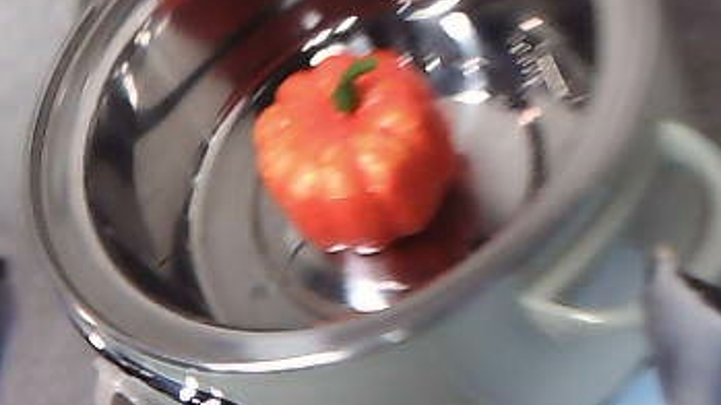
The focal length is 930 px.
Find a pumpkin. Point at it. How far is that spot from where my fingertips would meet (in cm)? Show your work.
Where the fingertips would meet: at (329, 282), depth ≈ 13.4 cm
Pumpkin: at (356, 151), depth ≈ 34.8 cm
Forward = object depth - fingertip depth = 34.8 - 13.4 = 21.4 cm
Right of the fingertips ≈ 1.0 cm
Down from the fingertips ≈ -0.7 cm
Total distance = √(forward² + right² + down²) = √(21.4² + 1.0² + (-0.7)²) = 21.4 cm
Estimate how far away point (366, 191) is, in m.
0.350
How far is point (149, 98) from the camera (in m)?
0.408
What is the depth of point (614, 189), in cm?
27.3
